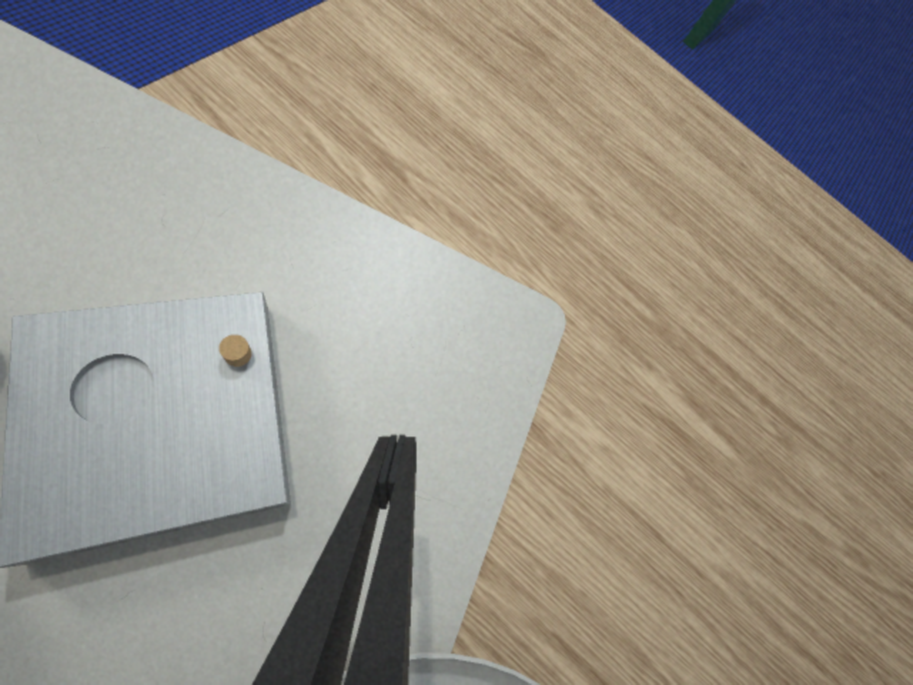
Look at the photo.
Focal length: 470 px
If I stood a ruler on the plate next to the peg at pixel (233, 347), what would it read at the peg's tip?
0.4 inches

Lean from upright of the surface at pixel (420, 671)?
63 deg

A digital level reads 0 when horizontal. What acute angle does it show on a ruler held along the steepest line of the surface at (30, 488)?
0 deg

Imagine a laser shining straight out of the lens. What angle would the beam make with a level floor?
65 deg

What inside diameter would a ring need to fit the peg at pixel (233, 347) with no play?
0.5 inches

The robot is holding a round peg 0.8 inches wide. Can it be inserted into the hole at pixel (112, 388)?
Yep

